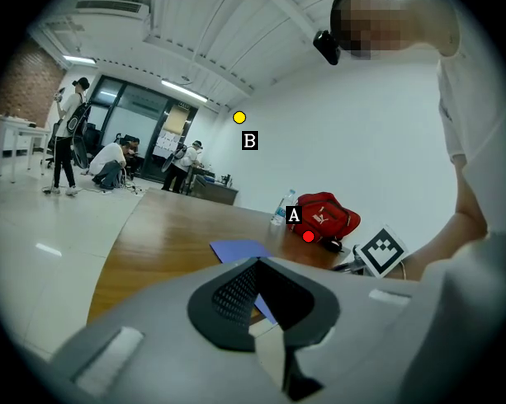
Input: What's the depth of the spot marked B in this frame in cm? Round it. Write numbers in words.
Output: two hundred thirty-two centimetres
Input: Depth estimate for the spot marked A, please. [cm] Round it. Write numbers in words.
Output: fifty-nine centimetres
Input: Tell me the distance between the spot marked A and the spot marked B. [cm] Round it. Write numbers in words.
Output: two hundred sixty-eight centimetres
